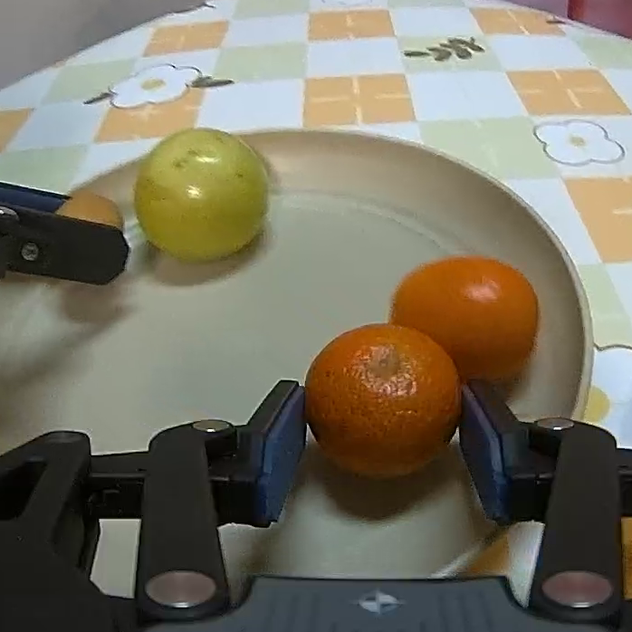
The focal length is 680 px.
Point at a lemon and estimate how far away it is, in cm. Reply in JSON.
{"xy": [203, 189], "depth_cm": 21.6}
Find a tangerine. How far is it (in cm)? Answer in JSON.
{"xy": [384, 397], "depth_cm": 13.2}
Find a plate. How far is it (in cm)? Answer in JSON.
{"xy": [167, 344], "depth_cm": 20.7}
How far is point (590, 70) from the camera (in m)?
0.36
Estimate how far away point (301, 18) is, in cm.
44.3
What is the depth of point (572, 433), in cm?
9.6
